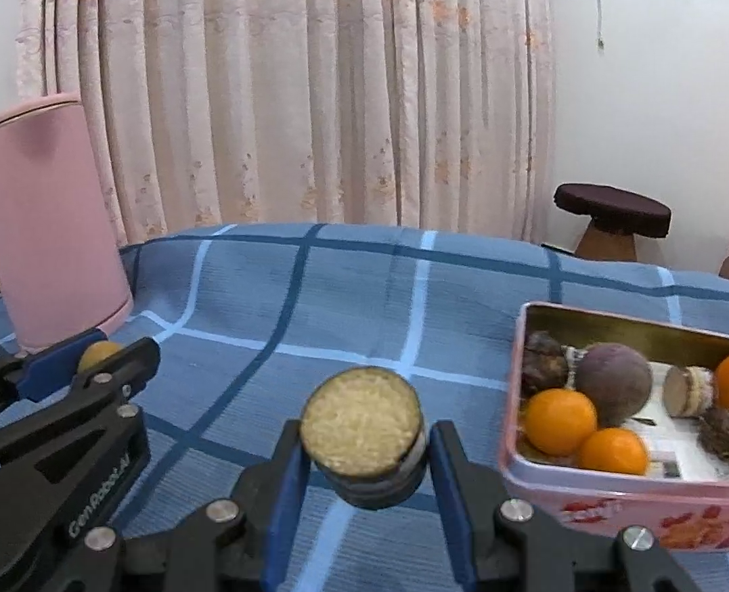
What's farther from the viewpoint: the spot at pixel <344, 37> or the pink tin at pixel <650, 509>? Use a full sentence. Measured from the camera, the farther of the spot at pixel <344, 37> and the pink tin at pixel <650, 509> is the spot at pixel <344, 37>.
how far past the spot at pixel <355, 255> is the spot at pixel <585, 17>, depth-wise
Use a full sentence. How much farther the spot at pixel <585, 17> is than the spot at pixel <355, 255> from the camera: 141.9 cm.
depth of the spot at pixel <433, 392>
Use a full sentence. The z-distance from the camera to the spot at pixel <433, 392> is 25.7 cm.
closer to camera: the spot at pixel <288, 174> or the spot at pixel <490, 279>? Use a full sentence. Weighing the spot at pixel <288, 174> against the spot at pixel <490, 279> for camera distance, the nearer is the spot at pixel <490, 279>.
